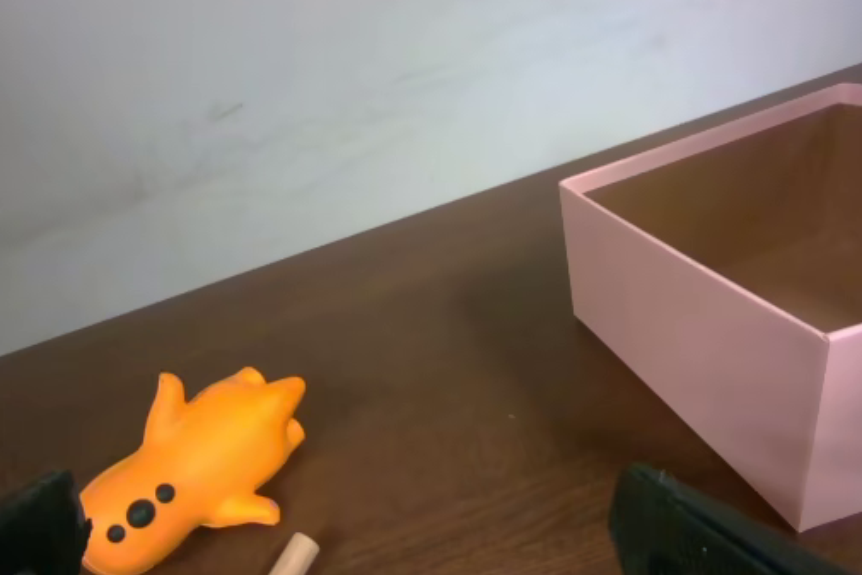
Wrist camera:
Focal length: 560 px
(1) With respect to the gripper, is the orange toy at column 221, row 441 located on the left or on the right?
Solution: left
(2) From the fingertips, how far forward (along the gripper axis) is the orange toy at column 221, row 441 in inches? Just the number.
Solution: 6.8
